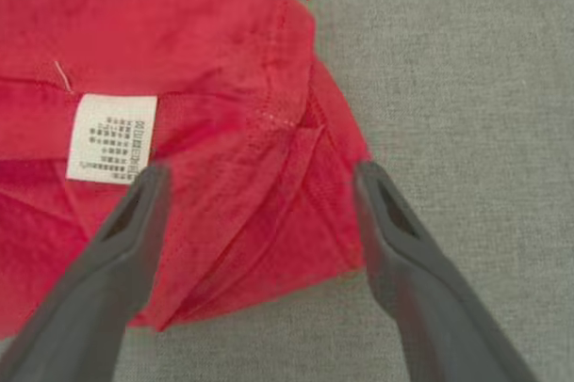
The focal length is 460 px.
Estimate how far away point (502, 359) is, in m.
0.065
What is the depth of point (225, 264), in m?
0.162
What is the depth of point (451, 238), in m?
0.174
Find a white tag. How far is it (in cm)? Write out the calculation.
Pixel: (114, 118)
Edges: (105, 182), (117, 96)
Size in pixels = sqrt((117 - 105)**2 + (182 - 96)**2) = 87 px
Real size ~ 3.1 cm
Distance from the camera = focal length * real size / size in pixels = 460 * 3.1 / 87 = 16.4 cm
